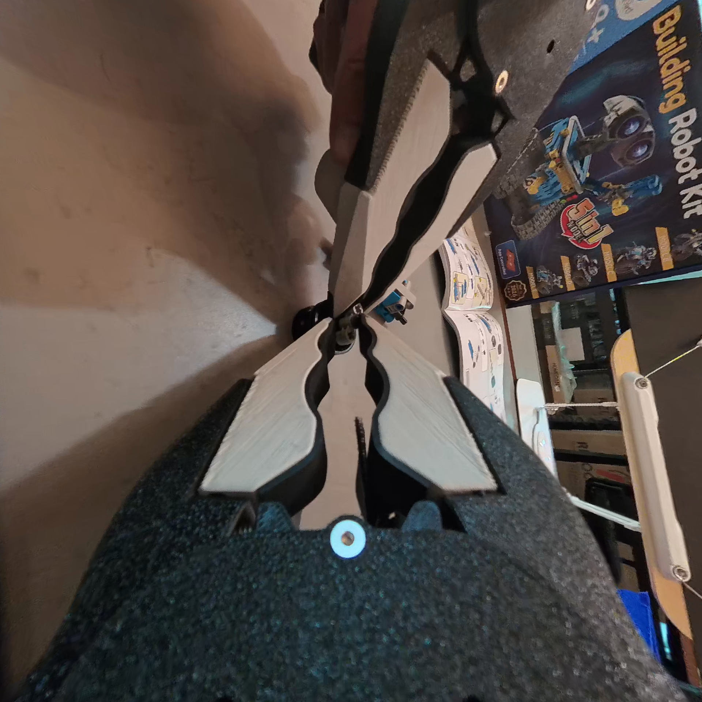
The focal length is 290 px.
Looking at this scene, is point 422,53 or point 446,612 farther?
point 422,53

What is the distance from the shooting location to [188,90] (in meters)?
0.14

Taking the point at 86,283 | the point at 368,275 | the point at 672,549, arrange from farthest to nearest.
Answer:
the point at 672,549
the point at 368,275
the point at 86,283

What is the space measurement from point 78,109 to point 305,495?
0.15m

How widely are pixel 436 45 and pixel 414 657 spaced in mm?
143

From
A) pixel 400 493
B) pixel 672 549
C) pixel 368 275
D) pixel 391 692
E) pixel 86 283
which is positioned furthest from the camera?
pixel 672 549

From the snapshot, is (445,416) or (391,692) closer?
(391,692)

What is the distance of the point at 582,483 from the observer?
9.206 ft

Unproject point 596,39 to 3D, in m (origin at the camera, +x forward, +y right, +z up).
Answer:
(0.326, 0.273, 0.346)

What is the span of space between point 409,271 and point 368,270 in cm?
2.8

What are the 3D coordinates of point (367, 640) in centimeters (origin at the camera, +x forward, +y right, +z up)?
(4.1, 0.2, -4.0)

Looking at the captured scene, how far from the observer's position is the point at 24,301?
3.52 inches

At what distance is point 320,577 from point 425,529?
0.02 metres

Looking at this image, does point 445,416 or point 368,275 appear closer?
point 445,416

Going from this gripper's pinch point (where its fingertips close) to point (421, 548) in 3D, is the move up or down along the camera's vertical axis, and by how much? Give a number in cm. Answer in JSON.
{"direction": "down", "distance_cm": 4.9}

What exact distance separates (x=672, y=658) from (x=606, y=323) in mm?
2663

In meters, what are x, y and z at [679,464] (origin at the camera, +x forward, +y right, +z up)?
(0.319, 0.356, -0.122)

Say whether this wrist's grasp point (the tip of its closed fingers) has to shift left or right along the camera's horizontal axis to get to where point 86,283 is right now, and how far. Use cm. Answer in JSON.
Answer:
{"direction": "left", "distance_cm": 8.9}

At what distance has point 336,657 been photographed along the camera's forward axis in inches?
1.55

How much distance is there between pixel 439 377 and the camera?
9.5 centimetres

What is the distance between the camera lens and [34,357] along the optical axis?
0.293 feet

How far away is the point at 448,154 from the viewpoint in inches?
4.90

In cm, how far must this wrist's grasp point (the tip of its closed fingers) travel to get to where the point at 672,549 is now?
41.7

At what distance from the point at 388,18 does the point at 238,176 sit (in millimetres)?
95

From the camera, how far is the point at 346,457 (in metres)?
0.18

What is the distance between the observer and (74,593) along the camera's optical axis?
0.09m

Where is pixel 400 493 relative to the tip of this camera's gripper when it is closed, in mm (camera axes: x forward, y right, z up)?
(-82, 13, -49)
